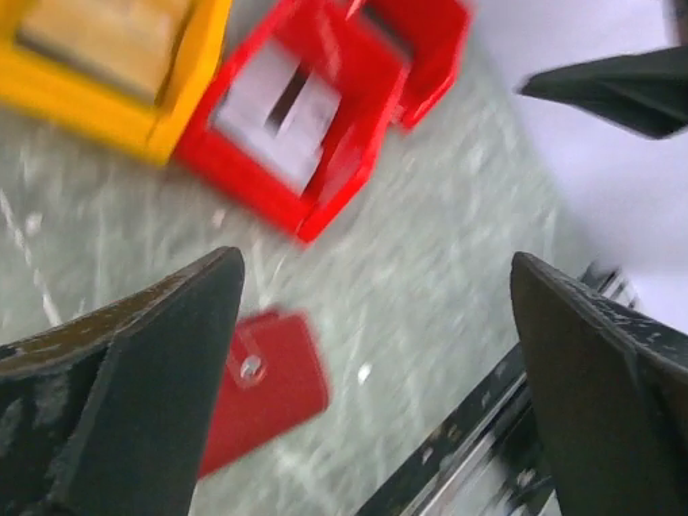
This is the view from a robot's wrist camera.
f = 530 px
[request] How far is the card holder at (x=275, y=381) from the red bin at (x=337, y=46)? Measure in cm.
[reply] approximately 27.5 cm
